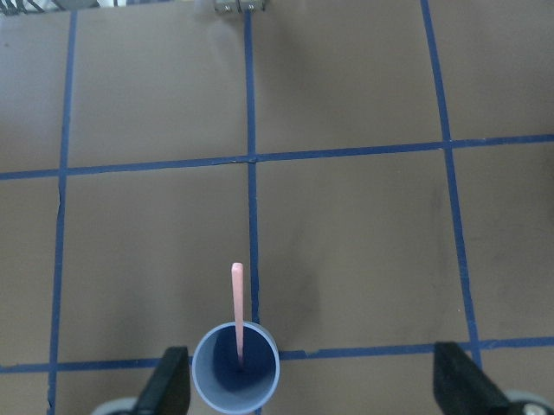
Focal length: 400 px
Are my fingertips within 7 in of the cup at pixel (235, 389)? no
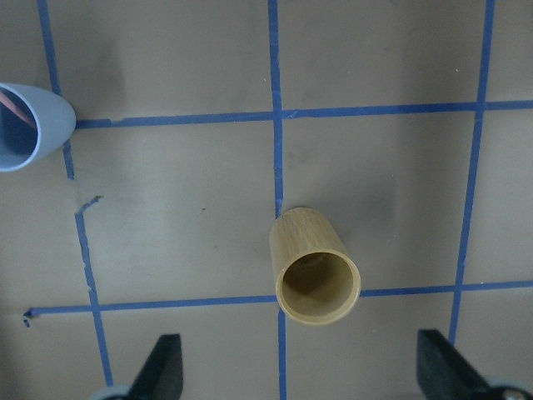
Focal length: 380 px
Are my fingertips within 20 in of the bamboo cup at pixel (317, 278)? yes
